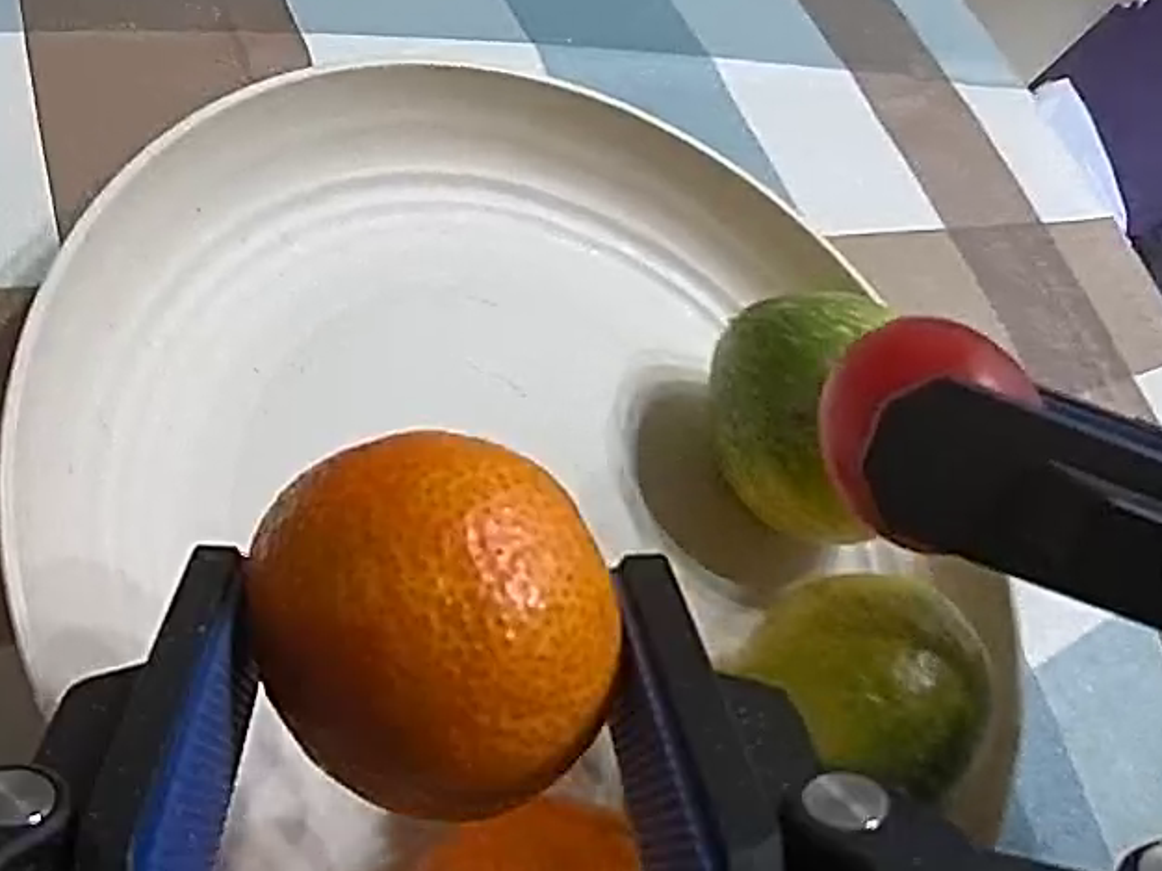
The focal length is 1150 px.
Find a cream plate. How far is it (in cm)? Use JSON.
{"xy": [342, 257], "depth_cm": 28.0}
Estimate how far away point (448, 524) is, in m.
0.117
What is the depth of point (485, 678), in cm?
11.2
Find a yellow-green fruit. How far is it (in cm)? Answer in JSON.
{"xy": [878, 660], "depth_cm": 20.9}
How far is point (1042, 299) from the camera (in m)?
0.434
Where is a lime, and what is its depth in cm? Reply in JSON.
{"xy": [774, 357], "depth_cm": 26.6}
